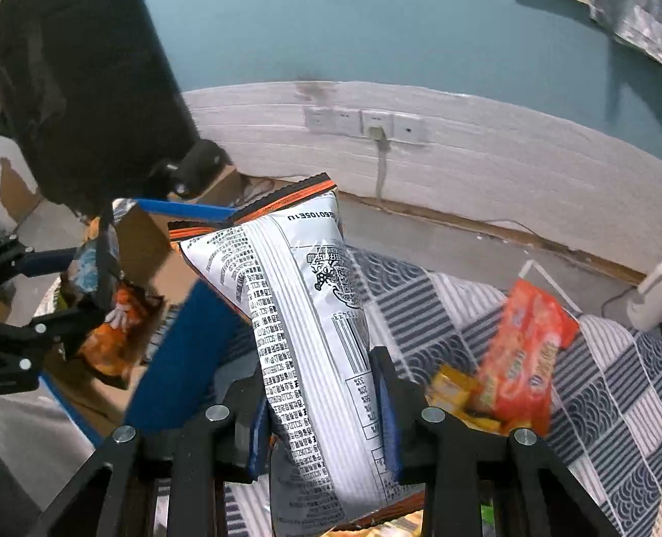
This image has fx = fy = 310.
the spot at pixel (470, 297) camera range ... 34.0 cm
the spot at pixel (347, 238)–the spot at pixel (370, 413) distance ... 85.8 cm
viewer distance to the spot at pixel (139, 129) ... 82.7 cm
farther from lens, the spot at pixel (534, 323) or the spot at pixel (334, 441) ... the spot at pixel (534, 323)
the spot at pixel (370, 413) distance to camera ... 9.0 cm
